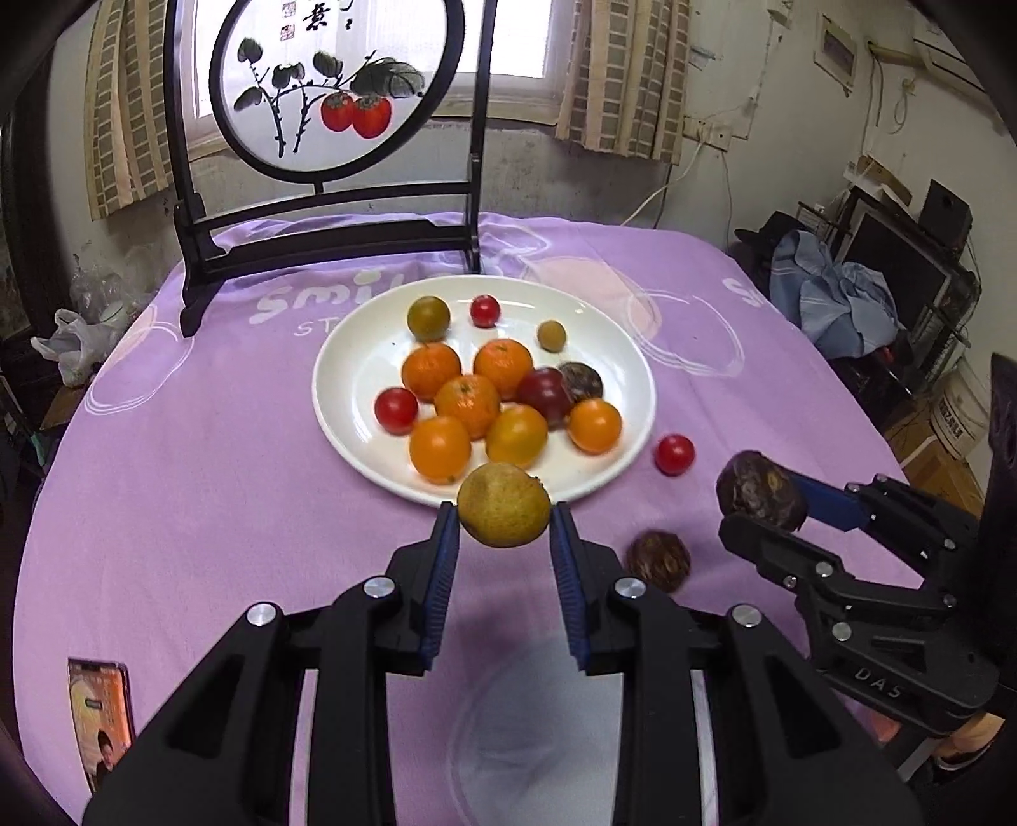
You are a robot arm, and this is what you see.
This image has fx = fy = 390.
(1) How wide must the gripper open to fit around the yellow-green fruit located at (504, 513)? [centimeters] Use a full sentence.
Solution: The physical width of the yellow-green fruit located at (504, 513) comes out to 3.0 centimeters.
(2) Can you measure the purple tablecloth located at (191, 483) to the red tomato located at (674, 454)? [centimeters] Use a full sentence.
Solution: The distance of the purple tablecloth located at (191, 483) from the red tomato located at (674, 454) is about 35.2 centimeters.
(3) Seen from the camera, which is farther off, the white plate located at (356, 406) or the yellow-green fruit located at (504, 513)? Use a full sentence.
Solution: Seen from the camera, of the white plate located at (356, 406) and the yellow-green fruit located at (504, 513) the further one is the white plate.
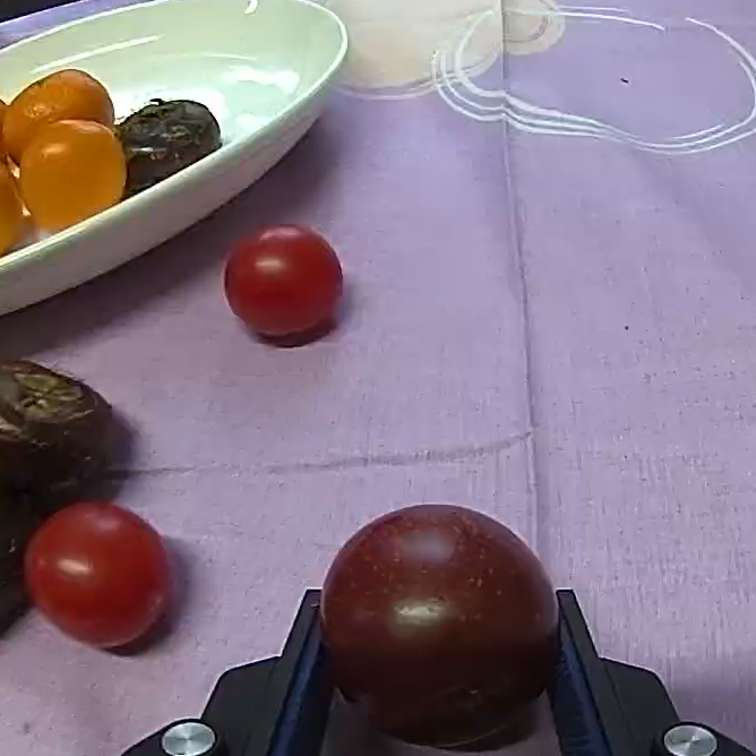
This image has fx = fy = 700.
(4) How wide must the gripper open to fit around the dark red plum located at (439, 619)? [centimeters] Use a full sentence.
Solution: The physical width of the dark red plum located at (439, 619) comes out to 3.5 centimeters.
